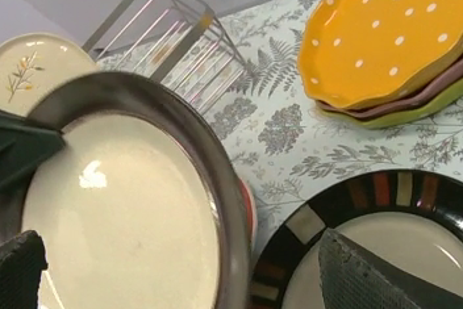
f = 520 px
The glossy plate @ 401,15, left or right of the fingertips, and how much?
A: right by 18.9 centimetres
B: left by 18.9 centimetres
A
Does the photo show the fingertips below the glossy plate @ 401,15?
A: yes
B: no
A
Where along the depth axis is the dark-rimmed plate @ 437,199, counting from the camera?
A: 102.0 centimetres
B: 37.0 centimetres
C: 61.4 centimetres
B
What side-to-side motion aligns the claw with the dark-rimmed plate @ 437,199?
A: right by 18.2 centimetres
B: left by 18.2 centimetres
A
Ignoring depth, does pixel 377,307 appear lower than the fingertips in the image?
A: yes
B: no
A
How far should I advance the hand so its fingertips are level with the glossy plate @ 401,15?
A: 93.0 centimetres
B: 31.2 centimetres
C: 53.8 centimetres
B
